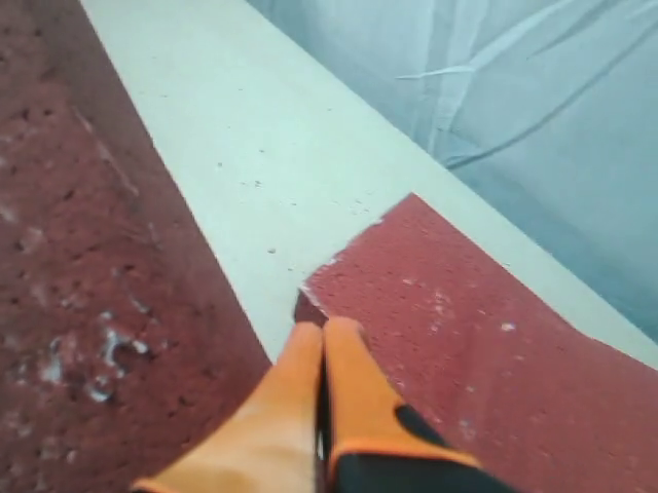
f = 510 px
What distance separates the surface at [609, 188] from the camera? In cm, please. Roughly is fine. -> 37 cm
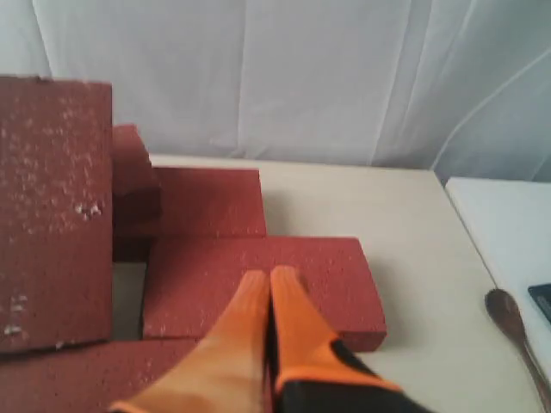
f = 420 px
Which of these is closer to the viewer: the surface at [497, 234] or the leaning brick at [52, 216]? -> the leaning brick at [52, 216]
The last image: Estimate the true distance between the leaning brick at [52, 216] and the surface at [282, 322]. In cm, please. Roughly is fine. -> 33 cm
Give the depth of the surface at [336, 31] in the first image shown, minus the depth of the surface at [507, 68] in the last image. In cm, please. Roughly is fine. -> -8 cm
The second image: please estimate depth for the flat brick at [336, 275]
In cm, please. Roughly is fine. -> 45 cm
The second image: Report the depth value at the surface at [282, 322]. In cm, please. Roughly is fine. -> 9 cm
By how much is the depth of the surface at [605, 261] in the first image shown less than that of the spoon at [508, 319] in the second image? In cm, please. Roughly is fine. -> 8 cm
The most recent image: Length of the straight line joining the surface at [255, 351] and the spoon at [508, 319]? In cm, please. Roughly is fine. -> 50 cm
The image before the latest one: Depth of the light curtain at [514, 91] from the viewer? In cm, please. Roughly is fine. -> 38 cm
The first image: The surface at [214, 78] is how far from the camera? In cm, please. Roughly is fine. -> 44 cm
